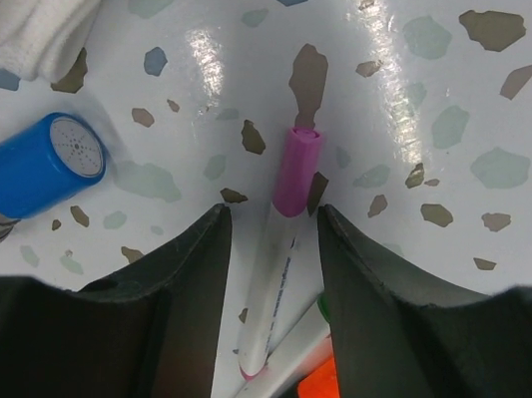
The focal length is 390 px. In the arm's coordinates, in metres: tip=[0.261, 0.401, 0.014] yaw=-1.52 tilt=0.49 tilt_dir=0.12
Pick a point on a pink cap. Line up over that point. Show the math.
Pink cap: at (296, 171)
Spot straight below the gripper: (272, 211)
Error right in the picture ≈ 0.009 m
Error up in the picture ≈ 0.020 m
Picture right, in the arm's axes = (cos(yaw), sin(yaw)) = (cos(-1.52), sin(-1.52)) = (0.051, -0.999)
Picture up, in the arm's axes = (-sin(yaw), cos(yaw)) = (0.999, 0.051)
Move = error right × picture right + error up × picture up = 0.009 × (0.051, -0.999) + 0.020 × (0.999, 0.051) = (0.020, -0.008) m
New position = tip + move = (0.261, 0.401) + (0.020, -0.008) = (0.281, 0.393) m
Length of the move = √(0.020² + (-0.008)²) = 0.022 m
Lined up to begin with (within 0.02 m)? 0.022 ≥ 0.02, so no
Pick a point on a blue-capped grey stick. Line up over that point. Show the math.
Blue-capped grey stick: at (34, 174)
Spot straight below the gripper: (272, 211)
Error right in the picture ≈ -0.073 m
Error up in the picture ≈ 0.025 m
Picture right, in the arm's axes = (cos(yaw), sin(yaw)) = (cos(-1.52), sin(-1.52)) = (0.051, -0.999)
Picture up, in the arm's axes = (-sin(yaw), cos(yaw)) = (0.999, 0.051)
Move = error right × picture right + error up × picture up = -0.073 × (0.051, -0.999) + 0.025 × (0.999, 0.051) = (0.021, 0.074) m
New position = tip + move = (0.261, 0.401) + (0.021, 0.074) = (0.282, 0.475) m
Length of the move = √(0.021² + 0.074²) = 0.077 m
Lined up to begin with (within 0.02 m)? 0.077 ≥ 0.02, so no
